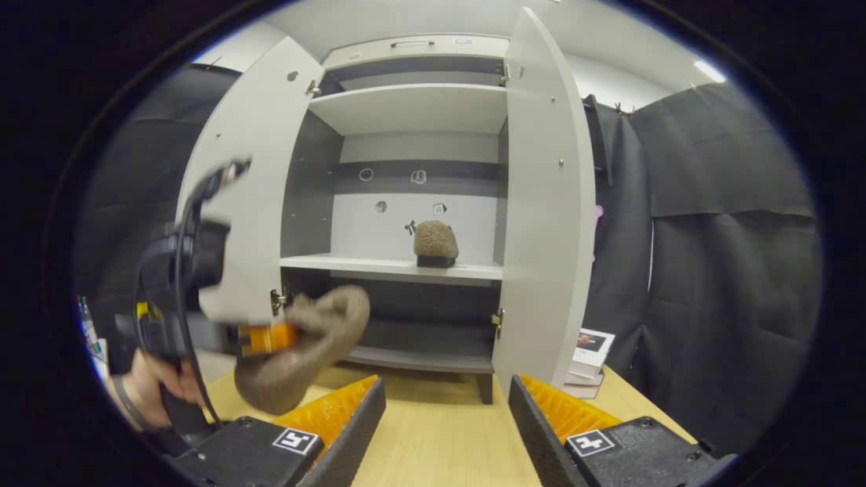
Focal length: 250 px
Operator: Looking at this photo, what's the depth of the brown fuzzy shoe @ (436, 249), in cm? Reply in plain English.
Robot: In camera coordinates, the brown fuzzy shoe @ (436, 249) has a depth of 39.8 cm.
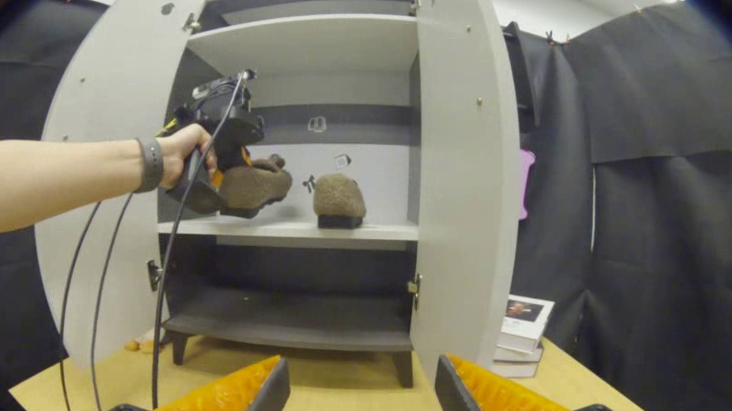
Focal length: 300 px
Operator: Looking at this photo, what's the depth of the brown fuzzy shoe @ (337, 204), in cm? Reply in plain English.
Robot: In camera coordinates, the brown fuzzy shoe @ (337, 204) has a depth of 40.2 cm.
